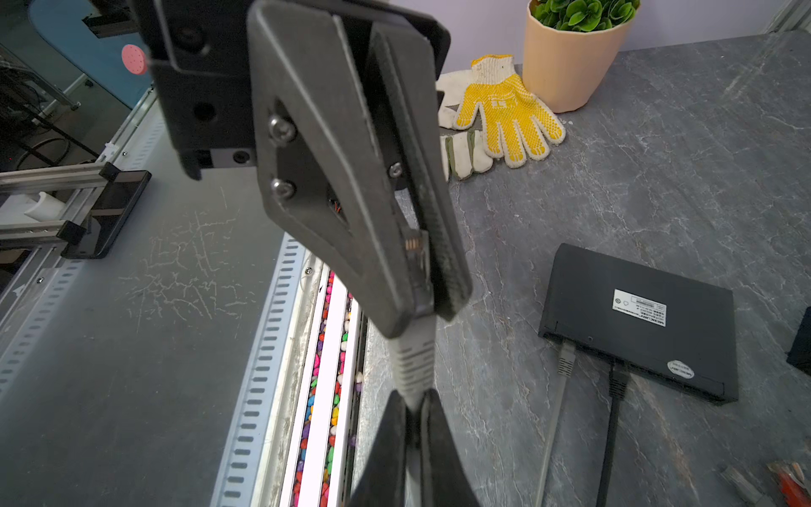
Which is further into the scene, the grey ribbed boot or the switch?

The switch.

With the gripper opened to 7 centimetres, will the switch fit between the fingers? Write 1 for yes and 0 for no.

0

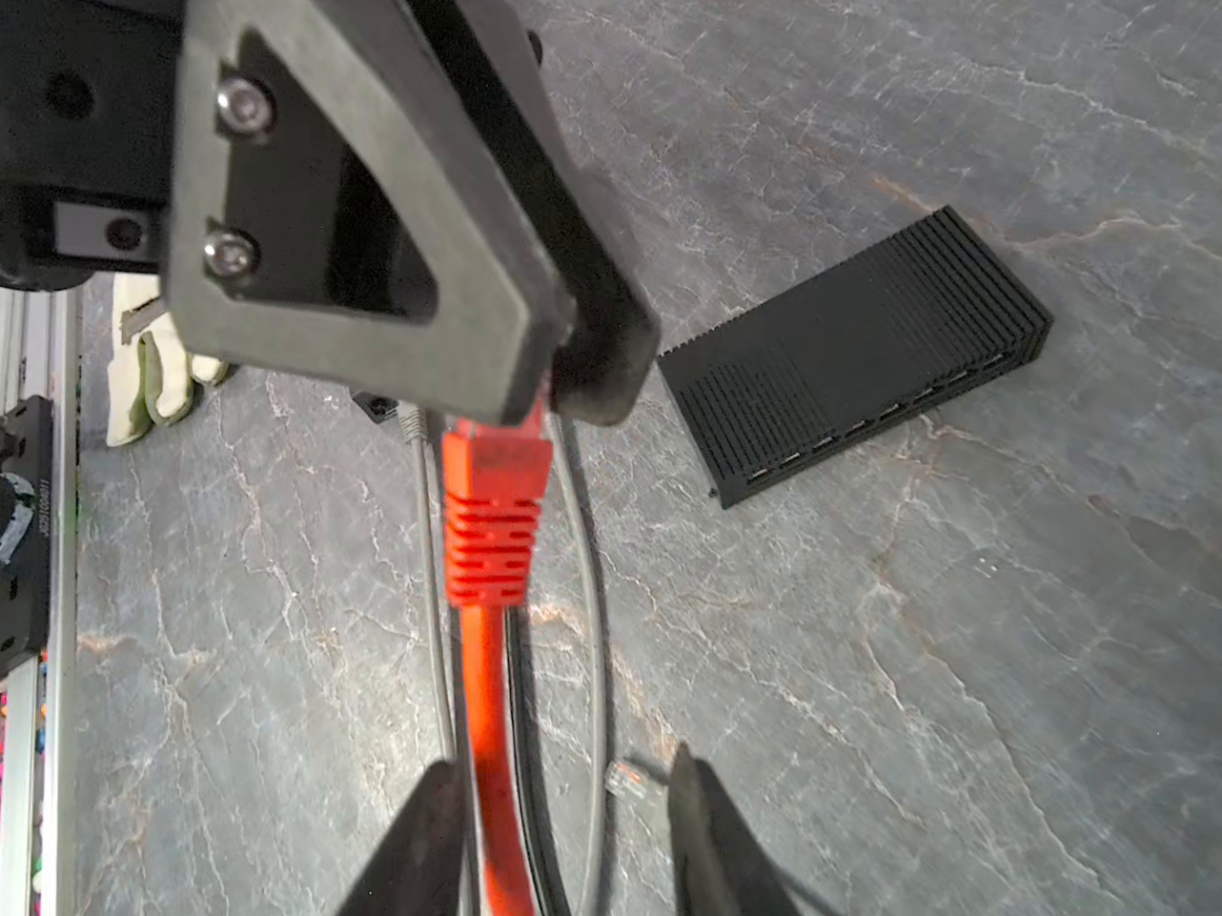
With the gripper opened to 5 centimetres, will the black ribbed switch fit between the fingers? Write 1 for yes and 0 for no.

0

